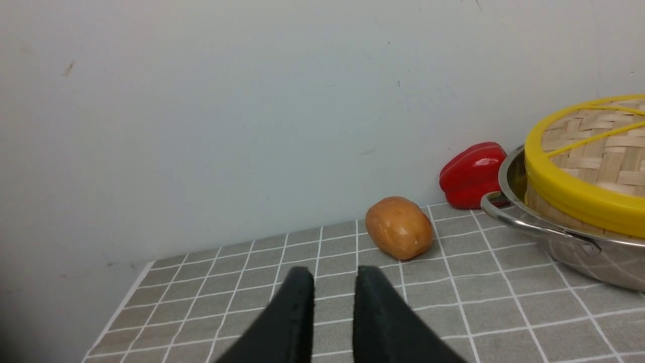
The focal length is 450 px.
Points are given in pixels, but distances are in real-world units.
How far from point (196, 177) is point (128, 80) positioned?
5.60 inches

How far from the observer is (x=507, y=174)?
46.1 cm

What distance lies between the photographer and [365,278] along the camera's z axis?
106 mm

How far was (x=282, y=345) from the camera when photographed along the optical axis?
0.078 metres

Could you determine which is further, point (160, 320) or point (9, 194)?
point (9, 194)

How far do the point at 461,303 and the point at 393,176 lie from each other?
0.716 ft

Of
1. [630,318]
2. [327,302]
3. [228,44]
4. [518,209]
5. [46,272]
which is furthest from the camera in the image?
[46,272]

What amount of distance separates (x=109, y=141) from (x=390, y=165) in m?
0.358

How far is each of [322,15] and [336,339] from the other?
342mm

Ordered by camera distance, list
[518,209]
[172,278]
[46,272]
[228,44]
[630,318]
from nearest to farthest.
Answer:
[630,318] → [518,209] → [228,44] → [172,278] → [46,272]

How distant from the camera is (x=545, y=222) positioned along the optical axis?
0.372m

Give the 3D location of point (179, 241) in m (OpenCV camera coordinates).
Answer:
(-0.204, 0.076, 0.640)

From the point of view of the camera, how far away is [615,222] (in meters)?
0.345

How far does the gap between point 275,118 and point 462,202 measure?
0.819 ft

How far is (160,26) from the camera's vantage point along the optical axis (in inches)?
20.26

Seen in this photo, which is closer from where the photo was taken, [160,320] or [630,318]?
[630,318]

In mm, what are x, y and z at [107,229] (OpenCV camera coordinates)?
(-301, 58, 633)

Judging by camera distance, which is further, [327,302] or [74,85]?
[74,85]

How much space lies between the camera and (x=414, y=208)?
0.490 metres

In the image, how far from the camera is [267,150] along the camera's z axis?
57.9 cm

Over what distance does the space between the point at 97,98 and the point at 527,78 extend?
1.681 ft

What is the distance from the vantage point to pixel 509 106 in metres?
0.550

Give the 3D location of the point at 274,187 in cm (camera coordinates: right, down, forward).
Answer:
(-6.6, 0.0, 60.0)
